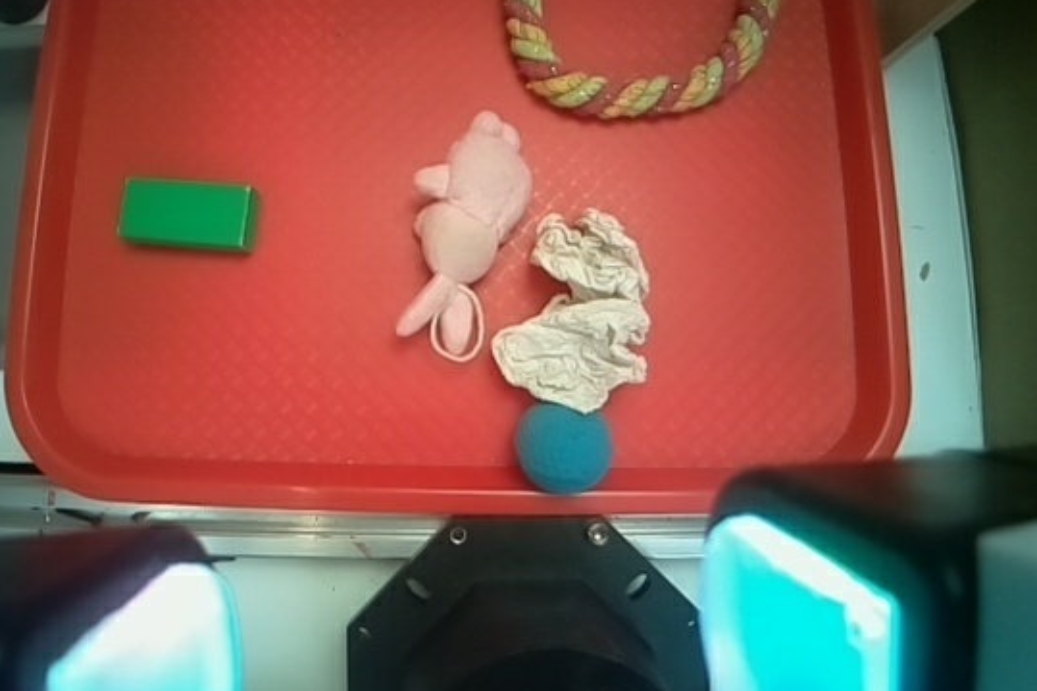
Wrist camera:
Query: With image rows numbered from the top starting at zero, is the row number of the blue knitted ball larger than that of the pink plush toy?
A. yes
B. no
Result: A
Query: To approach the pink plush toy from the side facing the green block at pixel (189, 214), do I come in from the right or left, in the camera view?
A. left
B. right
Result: A
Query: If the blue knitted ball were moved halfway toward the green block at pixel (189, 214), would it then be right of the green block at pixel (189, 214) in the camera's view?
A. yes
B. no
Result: A
